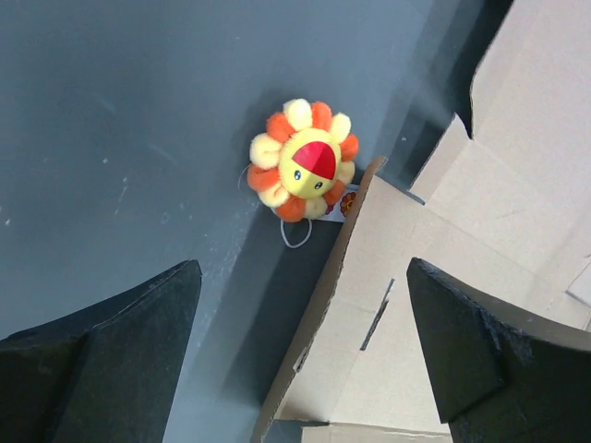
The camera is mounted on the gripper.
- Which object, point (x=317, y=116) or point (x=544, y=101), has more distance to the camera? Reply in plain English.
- Comparing point (x=317, y=116) with point (x=544, y=101), the object at greater depth is point (x=544, y=101).
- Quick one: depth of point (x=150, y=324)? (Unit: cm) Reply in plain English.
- The distance between the lens and point (x=150, y=324) is 10.4 centimetres.
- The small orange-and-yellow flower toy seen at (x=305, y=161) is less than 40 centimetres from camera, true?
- Yes
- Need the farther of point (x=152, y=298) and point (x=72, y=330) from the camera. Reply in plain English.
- In terms of distance to the camera, between point (x=152, y=298) and point (x=72, y=330) the larger belongs to point (x=152, y=298).
